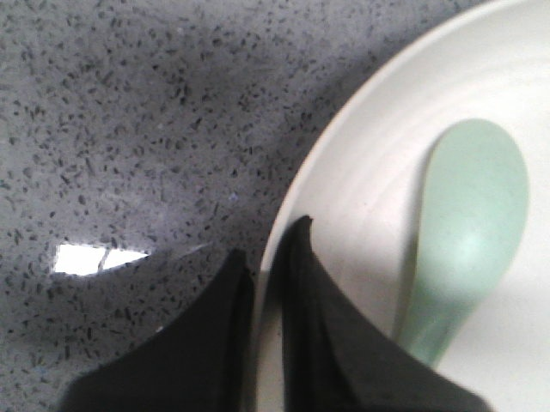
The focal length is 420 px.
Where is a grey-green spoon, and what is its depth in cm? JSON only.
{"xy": [476, 192], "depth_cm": 14.8}
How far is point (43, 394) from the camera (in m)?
0.127
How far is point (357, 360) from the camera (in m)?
0.069
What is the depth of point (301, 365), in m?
0.088
